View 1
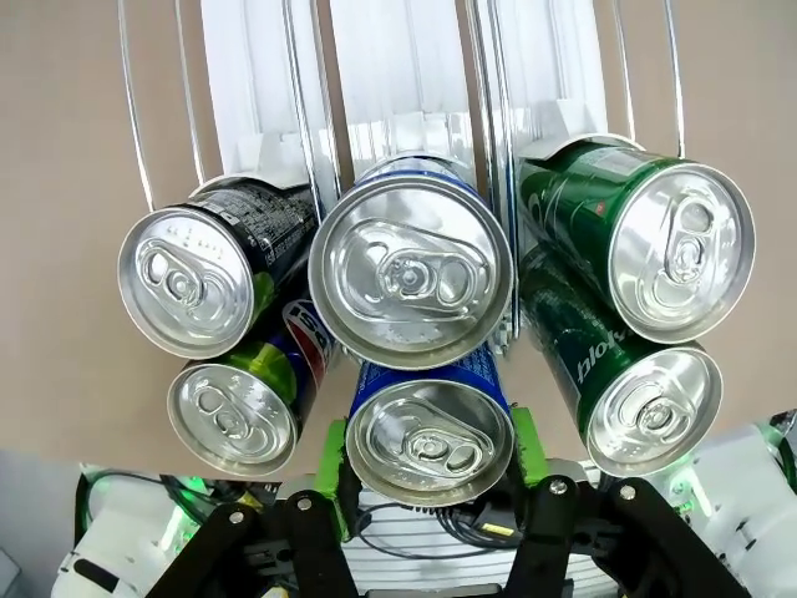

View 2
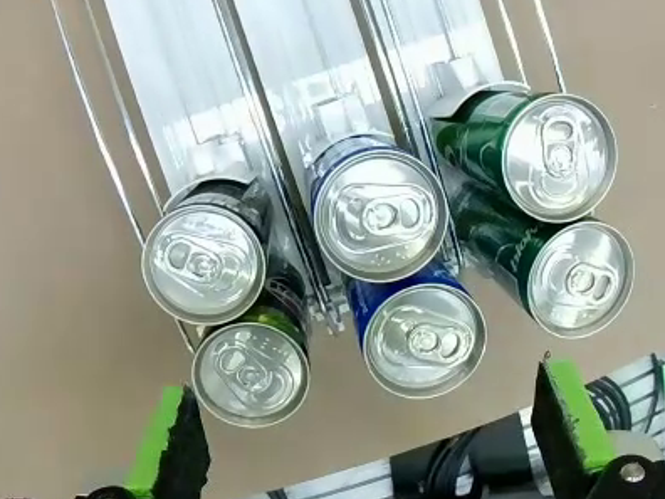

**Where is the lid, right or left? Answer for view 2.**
right

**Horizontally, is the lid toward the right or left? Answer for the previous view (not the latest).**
left

